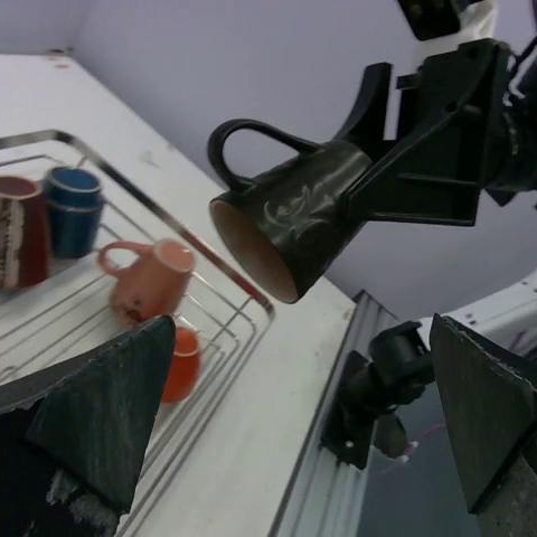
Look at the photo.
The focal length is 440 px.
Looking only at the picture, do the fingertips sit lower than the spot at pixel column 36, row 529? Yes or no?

No.

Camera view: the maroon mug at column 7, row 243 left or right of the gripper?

It's left for the maroon mug at column 7, row 243.

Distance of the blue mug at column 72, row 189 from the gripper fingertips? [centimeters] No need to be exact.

Something like 37 cm.

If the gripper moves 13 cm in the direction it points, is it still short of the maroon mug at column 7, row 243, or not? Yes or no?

yes

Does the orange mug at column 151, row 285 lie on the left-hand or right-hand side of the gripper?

The orange mug at column 151, row 285? left.

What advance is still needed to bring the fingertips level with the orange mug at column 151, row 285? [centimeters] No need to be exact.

The orange mug at column 151, row 285: 20 cm.

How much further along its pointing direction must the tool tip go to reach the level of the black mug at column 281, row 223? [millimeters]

About 75 mm along the axis.

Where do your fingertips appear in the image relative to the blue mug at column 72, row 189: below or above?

The fingertips appear below the blue mug at column 72, row 189 in the image.

